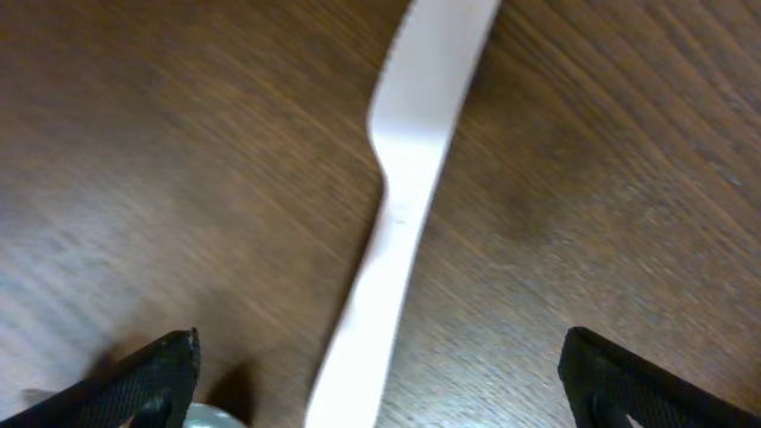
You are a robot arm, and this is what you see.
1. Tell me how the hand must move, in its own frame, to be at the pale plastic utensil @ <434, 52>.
right: 1.5 centimetres; up: 6.6 centimetres; forward: 4.1 centimetres
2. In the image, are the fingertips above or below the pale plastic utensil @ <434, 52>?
below
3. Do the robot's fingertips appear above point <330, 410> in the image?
yes
